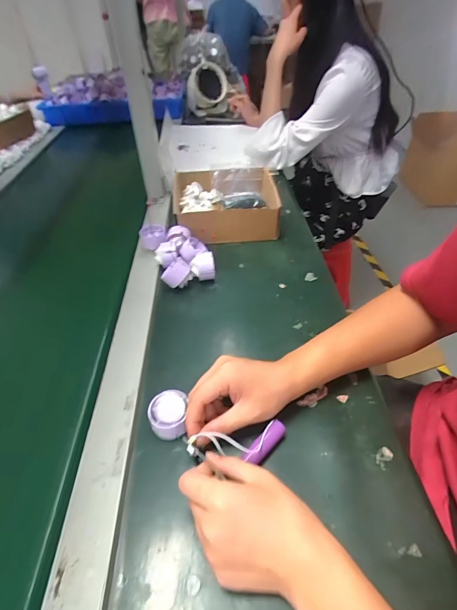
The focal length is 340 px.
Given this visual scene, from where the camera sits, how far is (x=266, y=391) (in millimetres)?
371

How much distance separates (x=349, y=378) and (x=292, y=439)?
0.379 feet

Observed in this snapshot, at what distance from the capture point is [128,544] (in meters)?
0.312

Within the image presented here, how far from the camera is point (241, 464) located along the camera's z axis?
32.7 cm

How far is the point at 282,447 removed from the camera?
0.374 metres

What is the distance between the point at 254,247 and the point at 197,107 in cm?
84.3

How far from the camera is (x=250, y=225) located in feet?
2.121

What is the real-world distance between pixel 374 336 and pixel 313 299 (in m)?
0.156

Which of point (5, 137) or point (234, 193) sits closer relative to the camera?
point (234, 193)

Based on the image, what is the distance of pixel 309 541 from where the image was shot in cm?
26.6

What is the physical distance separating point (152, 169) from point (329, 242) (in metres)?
0.635

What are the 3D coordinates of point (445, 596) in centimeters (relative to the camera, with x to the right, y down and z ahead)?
(17.7, 23.7, 27.8)

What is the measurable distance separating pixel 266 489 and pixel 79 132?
1.319 metres

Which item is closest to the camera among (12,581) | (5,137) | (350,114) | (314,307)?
(314,307)

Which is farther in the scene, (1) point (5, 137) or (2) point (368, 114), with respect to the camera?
(1) point (5, 137)

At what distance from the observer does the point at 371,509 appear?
33.0 cm

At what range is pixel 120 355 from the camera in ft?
2.015

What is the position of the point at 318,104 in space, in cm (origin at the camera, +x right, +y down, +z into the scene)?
(21.4, -47.6, 81.3)

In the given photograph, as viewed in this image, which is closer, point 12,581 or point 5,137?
point 12,581

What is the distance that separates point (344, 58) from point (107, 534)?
0.987 meters

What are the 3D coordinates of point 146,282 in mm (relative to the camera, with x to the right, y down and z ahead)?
(-148, -40, 619)

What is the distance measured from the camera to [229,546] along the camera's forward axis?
26.3cm

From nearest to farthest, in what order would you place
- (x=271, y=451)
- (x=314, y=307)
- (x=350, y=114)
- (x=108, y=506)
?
(x=108, y=506) < (x=271, y=451) < (x=314, y=307) < (x=350, y=114)
